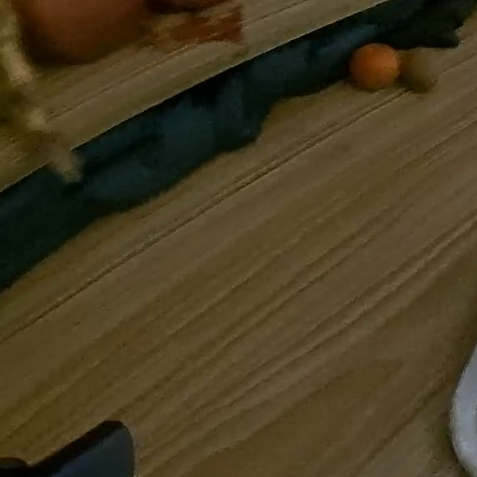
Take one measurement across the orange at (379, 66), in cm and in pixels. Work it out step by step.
True size ~ 3.2 cm
Edges: (349, 66), (399, 66)
Size in pixels = 399 - 349 = 50 px
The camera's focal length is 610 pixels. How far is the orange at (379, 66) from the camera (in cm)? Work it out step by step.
Distance = focal length * true size / size in pixels = 610 * 3.2 / 50 = 39.0 cm
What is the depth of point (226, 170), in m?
0.336
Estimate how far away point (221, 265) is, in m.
0.295
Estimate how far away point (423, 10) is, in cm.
41.0
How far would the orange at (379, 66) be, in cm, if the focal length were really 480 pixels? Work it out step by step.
Distance = focal length * true size / size in pixels = 480 * 3.2 / 50 = 30.7 cm
